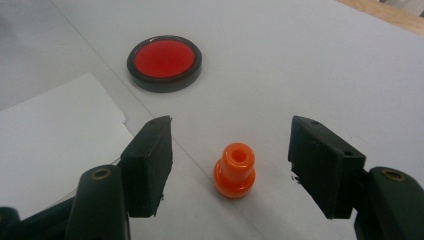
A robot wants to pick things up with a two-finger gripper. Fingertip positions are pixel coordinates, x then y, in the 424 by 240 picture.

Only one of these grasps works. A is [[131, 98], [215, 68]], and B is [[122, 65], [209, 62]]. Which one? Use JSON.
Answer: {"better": "B", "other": "slips"}

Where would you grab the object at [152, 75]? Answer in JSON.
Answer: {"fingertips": [[118, 73], [211, 58]]}

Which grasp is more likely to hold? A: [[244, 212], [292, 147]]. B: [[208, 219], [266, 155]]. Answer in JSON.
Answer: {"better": "B", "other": "slips"}

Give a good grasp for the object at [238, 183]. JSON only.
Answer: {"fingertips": [[197, 167], [271, 190]]}

